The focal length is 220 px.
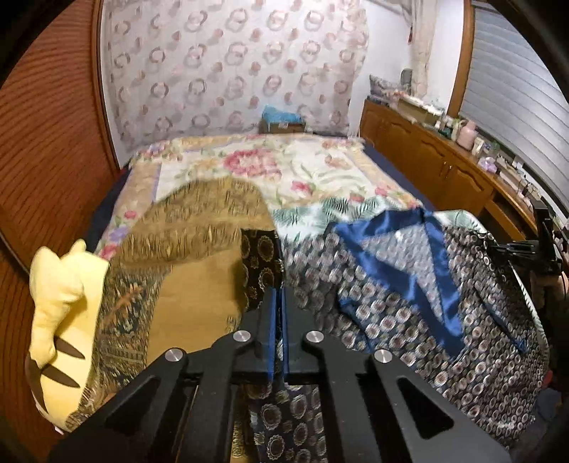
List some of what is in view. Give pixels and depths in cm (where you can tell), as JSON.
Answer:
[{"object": "yellow plush toy", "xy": [60, 303]}, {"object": "golden-brown patterned cloth", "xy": [185, 242], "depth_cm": 18.7}, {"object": "wooden cabinet", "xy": [445, 160], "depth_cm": 112.3}]

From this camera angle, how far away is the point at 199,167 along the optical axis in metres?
0.79

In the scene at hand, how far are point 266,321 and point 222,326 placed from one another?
0.211 feet

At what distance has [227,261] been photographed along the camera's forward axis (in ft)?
0.58

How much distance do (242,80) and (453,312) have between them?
1.82 meters

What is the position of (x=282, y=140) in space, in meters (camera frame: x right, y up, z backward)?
(0.023, 0.532, -1.093)

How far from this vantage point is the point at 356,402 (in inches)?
1.75

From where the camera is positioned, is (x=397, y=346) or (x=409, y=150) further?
(x=409, y=150)

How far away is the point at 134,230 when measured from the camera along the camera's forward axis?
189 mm

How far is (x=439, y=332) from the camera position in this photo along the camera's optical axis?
0.18 metres

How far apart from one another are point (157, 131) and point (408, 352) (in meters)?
1.93

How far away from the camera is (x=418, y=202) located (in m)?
0.83

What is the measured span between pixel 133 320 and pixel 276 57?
186.7cm

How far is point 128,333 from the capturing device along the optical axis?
0.392 feet

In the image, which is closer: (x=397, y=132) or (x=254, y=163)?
(x=254, y=163)

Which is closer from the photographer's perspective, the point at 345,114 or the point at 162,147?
the point at 162,147

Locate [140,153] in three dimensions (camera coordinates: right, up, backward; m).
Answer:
(-0.675, 0.421, -0.859)

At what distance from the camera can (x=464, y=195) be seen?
103.3cm
